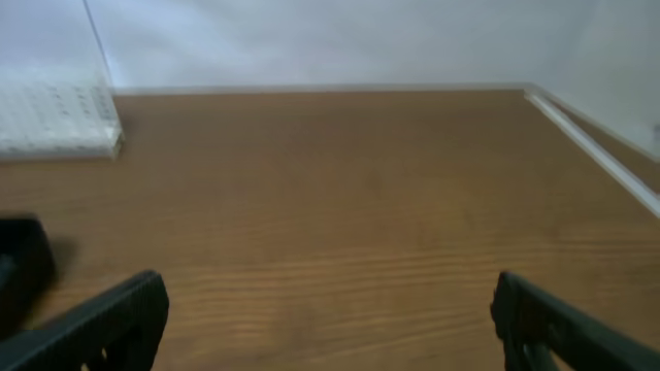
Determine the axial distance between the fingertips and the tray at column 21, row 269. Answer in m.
0.100
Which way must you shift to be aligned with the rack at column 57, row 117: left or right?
left
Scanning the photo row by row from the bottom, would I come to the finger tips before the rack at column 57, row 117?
yes
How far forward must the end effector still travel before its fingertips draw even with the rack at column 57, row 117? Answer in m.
0.290
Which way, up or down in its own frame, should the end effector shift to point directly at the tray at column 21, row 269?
down
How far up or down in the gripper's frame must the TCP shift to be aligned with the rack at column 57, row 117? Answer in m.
0.035 down
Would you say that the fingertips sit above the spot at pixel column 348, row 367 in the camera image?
yes
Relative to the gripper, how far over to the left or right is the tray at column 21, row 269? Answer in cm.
21.5 left
